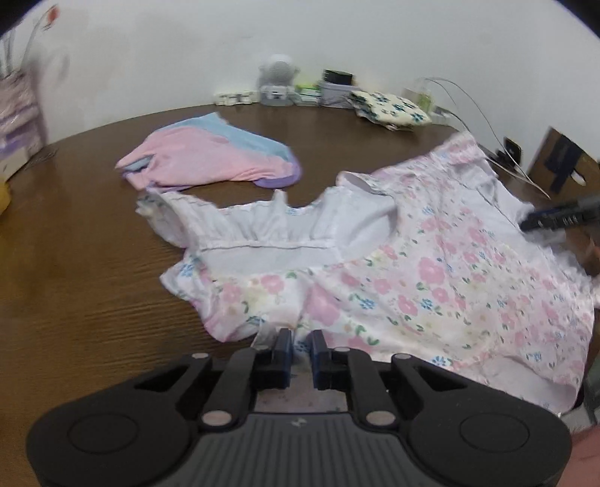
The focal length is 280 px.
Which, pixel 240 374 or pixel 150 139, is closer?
pixel 240 374

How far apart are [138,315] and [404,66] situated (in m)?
0.882

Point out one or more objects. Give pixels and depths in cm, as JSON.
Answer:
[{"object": "brown wooden table", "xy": [83, 263], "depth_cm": 19.7}]

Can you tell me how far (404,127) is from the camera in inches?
21.09

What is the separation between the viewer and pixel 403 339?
0.547 ft

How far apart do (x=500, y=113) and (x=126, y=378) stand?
4.440 ft

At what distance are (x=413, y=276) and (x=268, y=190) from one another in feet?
0.575

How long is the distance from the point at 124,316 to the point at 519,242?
43.6 cm

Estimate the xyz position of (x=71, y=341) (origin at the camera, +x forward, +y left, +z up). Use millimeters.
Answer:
(147, 167, -52)

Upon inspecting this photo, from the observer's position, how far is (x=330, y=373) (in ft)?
0.311

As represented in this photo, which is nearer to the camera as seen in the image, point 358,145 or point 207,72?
point 358,145

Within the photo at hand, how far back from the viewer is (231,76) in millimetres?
546

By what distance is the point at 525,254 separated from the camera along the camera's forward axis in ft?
0.881

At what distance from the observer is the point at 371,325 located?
0.170 m

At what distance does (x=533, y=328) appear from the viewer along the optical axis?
0.192 metres

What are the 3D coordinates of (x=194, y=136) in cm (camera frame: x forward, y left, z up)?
(32.9, 14.4, 18.2)

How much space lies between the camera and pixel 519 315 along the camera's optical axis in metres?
0.200

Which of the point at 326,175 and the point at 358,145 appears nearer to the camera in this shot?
the point at 326,175
